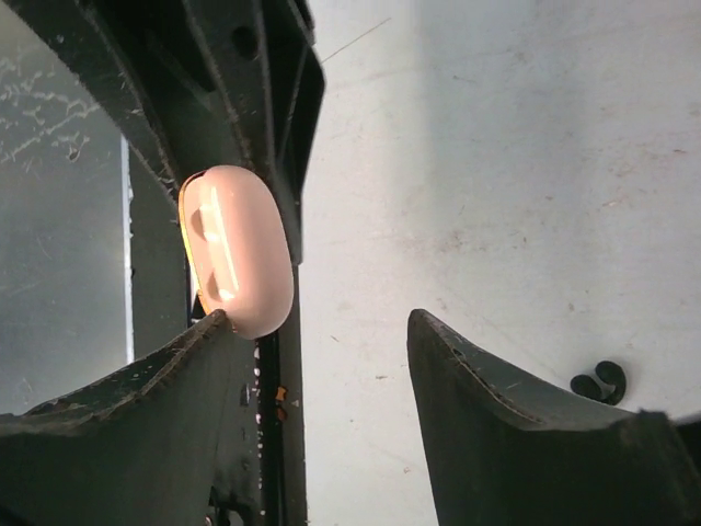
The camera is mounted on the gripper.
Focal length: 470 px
To get the black earbud at (611, 375) centred in the shot as soon as possible, should the camera turn right or left?

right

Were the black earbud at (611, 375) exchanged with an item placed at the very middle of the picture, in which direction, left or right, would the black earbud at (611, 375) be carried?

left

